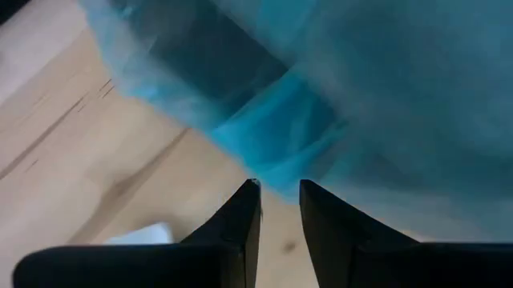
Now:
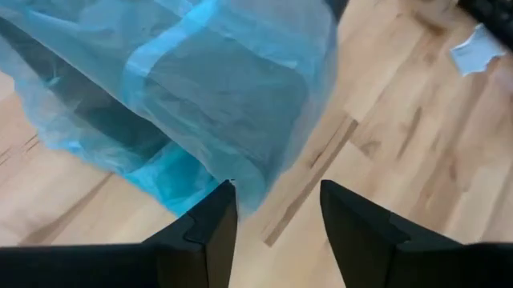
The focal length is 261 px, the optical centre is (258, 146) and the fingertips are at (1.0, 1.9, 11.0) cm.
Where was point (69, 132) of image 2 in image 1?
[144, 78]
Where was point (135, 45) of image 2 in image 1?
out of view
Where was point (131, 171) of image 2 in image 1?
[211, 129]
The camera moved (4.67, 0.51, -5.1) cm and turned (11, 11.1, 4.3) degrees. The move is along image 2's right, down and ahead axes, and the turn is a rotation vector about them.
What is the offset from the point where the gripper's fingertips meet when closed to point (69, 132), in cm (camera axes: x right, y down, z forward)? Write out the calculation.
In image 1: (144, 78)
Lens distortion: small, but there's too little parallax to triangulate reliably
Depth by eye ≈ 24.6 cm
Right of the camera ≈ -18.1 cm
Down from the camera ≈ -1.4 cm
From the fingertips = (right, down, depth) - fingertips = (-18.1, -1.4, 24.6) - (1.0, 1.9, 11.0) = (-19.1, -3.3, 13.6) cm
Between the fingers? no
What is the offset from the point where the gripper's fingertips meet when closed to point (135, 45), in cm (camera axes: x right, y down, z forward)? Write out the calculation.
In image 1: out of view, so can't triangulate
Depth by eye ≈ 10.5 cm
Right of the camera = (x - centre x) · depth / focal length = (135 - 258) · 10.5 / 261 = -4.9 cm
Down from the camera = (y - centre y) · depth / focal length = (45 - 146) · 10.5 / 261 = -4.1 cm
From the fingertips = (right, down, depth) - fingertips = (-4.9, -4.1, 10.5) - (1.0, 1.9, 11.0) = (-5.9, -6.0, -0.5) cm
Between the fingers? no
